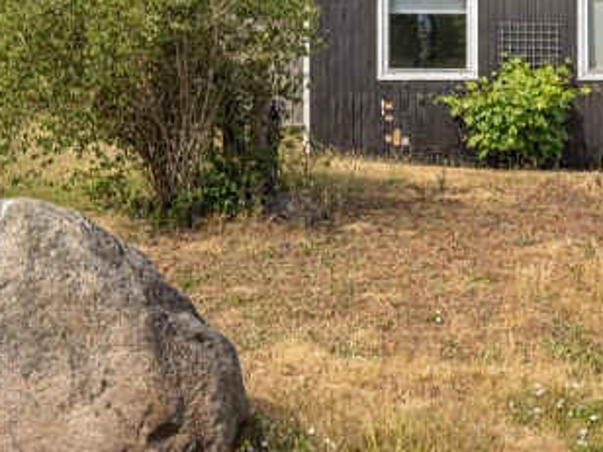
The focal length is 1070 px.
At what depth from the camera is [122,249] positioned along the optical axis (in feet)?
13.9

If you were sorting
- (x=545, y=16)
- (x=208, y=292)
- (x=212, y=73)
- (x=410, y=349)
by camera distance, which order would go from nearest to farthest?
1. (x=410, y=349)
2. (x=208, y=292)
3. (x=212, y=73)
4. (x=545, y=16)

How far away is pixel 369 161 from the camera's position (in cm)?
1321

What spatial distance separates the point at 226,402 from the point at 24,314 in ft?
2.60

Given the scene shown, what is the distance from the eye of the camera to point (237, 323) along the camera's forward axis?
6481 mm

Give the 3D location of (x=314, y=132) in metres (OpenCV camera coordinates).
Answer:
(0.17, -1.24, 14.08)

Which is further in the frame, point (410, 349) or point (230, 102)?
point (230, 102)

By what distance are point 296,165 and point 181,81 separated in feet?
9.15

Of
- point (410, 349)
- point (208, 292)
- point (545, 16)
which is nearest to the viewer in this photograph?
point (410, 349)

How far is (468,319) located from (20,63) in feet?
13.5

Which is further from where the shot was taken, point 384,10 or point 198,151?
point 384,10

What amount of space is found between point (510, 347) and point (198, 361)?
242 cm

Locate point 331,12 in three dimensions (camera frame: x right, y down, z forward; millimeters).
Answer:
(393, -2786, 13872)

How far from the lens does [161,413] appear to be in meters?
3.91

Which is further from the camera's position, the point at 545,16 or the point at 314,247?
the point at 545,16

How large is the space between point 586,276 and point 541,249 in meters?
0.89

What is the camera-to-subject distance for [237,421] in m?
4.26

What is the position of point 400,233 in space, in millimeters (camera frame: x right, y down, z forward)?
(804, 64, 8682)

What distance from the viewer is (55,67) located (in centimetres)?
838

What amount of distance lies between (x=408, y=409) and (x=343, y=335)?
1.40 metres

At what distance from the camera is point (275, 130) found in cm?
934

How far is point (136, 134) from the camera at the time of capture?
29.1 ft

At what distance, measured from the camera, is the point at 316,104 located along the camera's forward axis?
14058 mm
